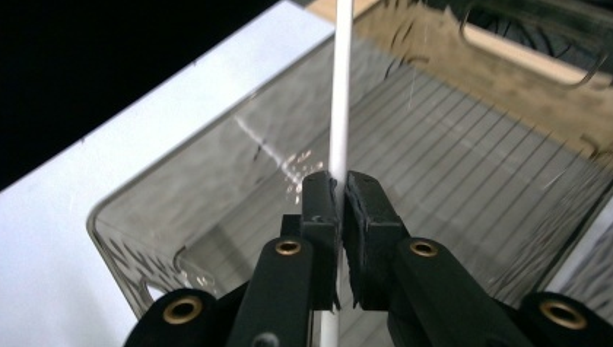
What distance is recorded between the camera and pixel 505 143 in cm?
21.8

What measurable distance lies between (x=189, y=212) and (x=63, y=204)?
0.438 feet

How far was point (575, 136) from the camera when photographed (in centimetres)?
20.8

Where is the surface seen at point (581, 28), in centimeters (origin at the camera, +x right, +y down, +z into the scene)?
(15.1, -8.0, 17.4)

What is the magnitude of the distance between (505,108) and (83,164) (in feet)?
1.123

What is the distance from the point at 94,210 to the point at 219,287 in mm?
88

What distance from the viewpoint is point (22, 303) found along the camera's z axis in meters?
0.215

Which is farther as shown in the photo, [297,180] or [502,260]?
[297,180]

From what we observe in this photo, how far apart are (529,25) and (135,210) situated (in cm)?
25.5

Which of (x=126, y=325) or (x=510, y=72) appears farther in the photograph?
(x=510, y=72)

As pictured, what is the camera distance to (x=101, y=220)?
0.150 m

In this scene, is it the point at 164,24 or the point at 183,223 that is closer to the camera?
the point at 183,223

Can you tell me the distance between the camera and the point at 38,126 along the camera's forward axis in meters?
0.307

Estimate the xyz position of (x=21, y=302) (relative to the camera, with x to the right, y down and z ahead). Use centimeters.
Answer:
(-19.6, 8.9, 21.6)

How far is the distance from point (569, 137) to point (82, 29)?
1.433 ft

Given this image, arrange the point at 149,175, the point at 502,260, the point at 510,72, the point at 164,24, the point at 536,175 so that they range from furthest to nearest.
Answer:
1. the point at 164,24
2. the point at 510,72
3. the point at 536,175
4. the point at 502,260
5. the point at 149,175

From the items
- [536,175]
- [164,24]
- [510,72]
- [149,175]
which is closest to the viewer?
[149,175]

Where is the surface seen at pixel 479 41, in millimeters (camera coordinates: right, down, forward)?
(124, -95, 227)

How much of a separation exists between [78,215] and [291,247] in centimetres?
24.8

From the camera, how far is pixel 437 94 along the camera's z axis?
0.813ft

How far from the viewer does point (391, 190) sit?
0.214 metres

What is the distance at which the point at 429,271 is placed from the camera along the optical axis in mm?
62

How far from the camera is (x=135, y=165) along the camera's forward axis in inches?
10.30
